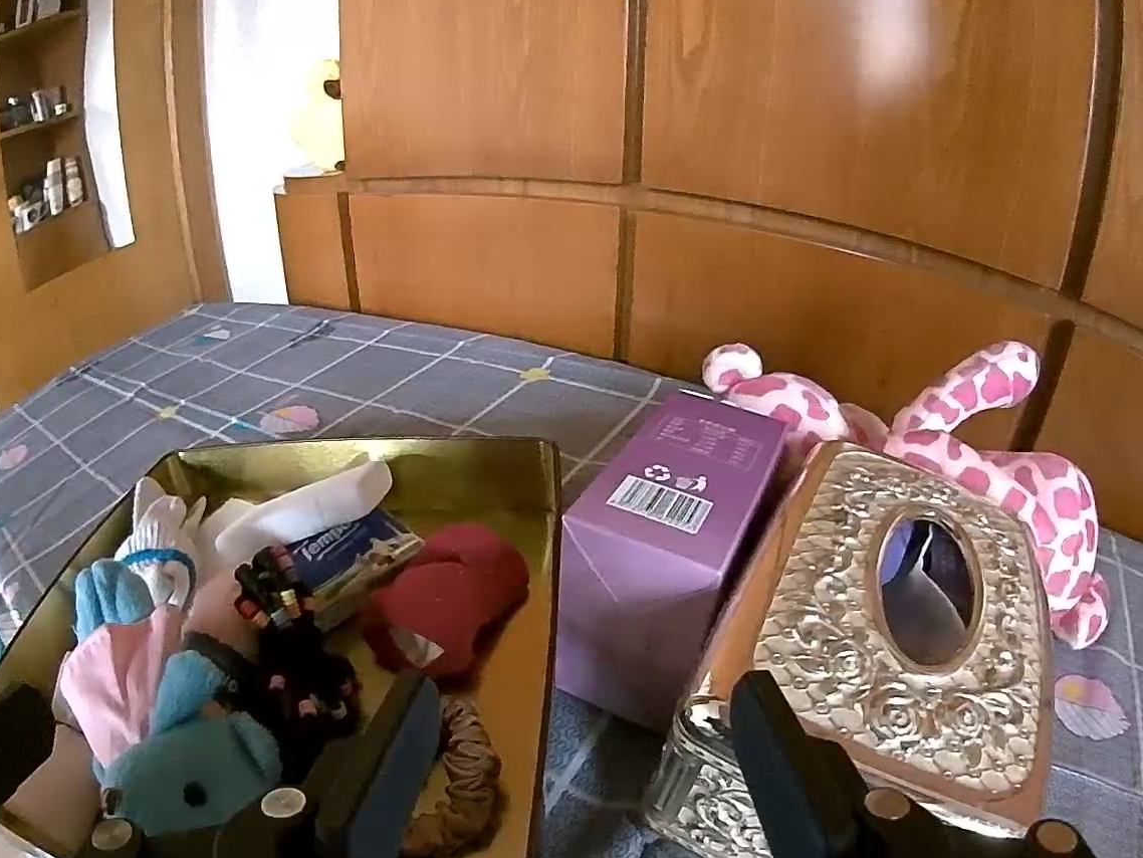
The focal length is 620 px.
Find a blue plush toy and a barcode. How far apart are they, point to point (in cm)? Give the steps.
Blue plush toy: pixel (197, 769), depth ≈ 17.0 cm
Barcode: pixel (638, 496), depth ≈ 22.6 cm
Difference across the image ≈ 18.0 cm
Depth difference = 22.6 − 17.0 = 5.6 cm
Straight-line distance = √(difference across the image² + depth difference²) = √(18.0² + 5.6²) = 18.9 cm
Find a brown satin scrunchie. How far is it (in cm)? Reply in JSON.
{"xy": [443, 832], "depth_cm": 20.7}
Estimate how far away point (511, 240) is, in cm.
57.9
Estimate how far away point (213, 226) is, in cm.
157.4
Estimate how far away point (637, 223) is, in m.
0.51
